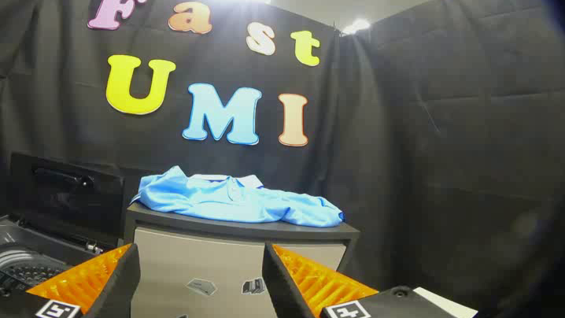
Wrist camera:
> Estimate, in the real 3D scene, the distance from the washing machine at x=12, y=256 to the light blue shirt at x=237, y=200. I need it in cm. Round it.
A straight line from the washing machine at x=12, y=256 to the light blue shirt at x=237, y=200 would be 69cm long.
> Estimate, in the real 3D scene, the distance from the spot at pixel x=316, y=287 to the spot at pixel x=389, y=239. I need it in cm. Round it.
A straight line from the spot at pixel x=316, y=287 to the spot at pixel x=389, y=239 would be 106cm long.
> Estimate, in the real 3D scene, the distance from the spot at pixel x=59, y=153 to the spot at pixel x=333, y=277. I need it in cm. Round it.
A straight line from the spot at pixel x=59, y=153 to the spot at pixel x=333, y=277 would be 118cm long.
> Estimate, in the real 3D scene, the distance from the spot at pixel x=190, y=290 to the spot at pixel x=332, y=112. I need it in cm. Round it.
A straight line from the spot at pixel x=190, y=290 to the spot at pixel x=332, y=112 would be 121cm long.
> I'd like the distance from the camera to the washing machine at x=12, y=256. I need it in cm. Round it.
In this image, the depth of the washing machine at x=12, y=256 is roughly 36cm.
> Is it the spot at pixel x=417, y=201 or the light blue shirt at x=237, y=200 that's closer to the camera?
In this photo, of the spot at pixel x=417, y=201 and the light blue shirt at x=237, y=200, the one closer to the camera is the light blue shirt at x=237, y=200.
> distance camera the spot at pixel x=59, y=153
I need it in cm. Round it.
The distance between the lens and the spot at pixel x=59, y=153 is 79cm.
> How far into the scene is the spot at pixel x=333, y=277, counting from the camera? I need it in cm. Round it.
The spot at pixel x=333, y=277 has a depth from the camera of 12cm.
